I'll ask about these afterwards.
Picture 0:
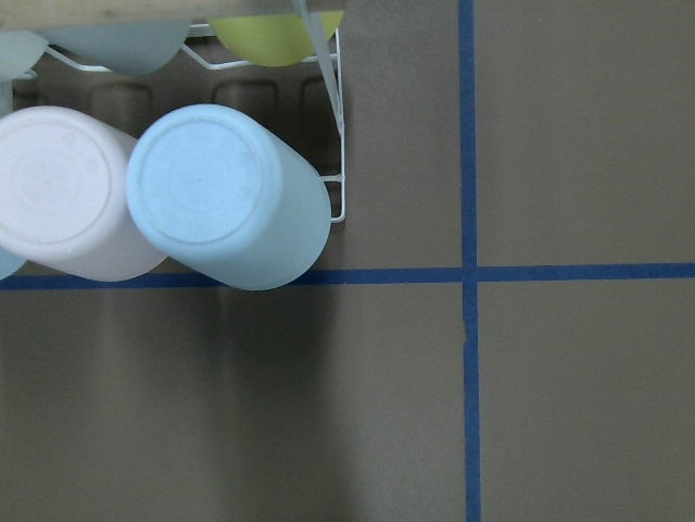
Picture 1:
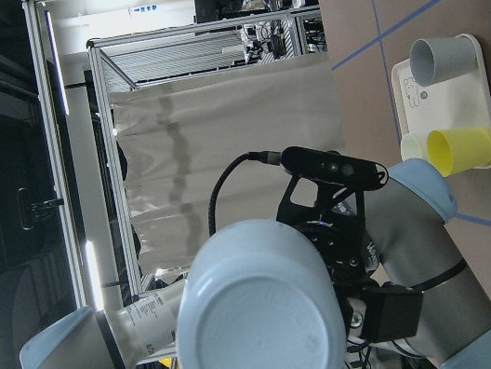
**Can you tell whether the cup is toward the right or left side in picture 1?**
right

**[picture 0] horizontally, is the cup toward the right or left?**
left

